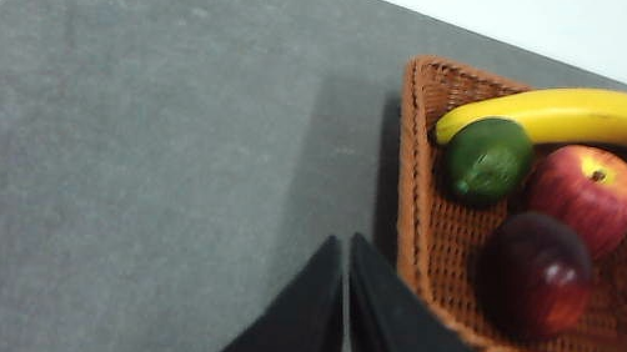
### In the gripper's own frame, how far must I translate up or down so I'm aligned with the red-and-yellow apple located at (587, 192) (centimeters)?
9.8 cm down.

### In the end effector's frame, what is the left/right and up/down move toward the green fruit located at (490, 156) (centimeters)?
9.5 cm to the right / 8.8 cm down.

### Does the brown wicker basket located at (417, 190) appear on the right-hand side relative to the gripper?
Yes.

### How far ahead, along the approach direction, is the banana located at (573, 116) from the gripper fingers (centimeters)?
30.7 cm.

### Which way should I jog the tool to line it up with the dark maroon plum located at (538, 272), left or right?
Right.

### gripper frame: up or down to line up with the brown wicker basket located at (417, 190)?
Down.

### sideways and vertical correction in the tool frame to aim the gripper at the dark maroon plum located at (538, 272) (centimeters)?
9.9 cm to the right / 10.9 cm down.

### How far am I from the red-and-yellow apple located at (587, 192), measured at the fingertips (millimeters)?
274 mm.

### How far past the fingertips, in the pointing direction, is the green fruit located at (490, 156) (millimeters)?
242 mm.

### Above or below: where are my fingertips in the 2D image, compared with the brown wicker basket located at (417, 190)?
Below.

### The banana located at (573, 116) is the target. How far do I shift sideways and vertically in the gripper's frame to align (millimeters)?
174 mm to the right / 84 mm down.

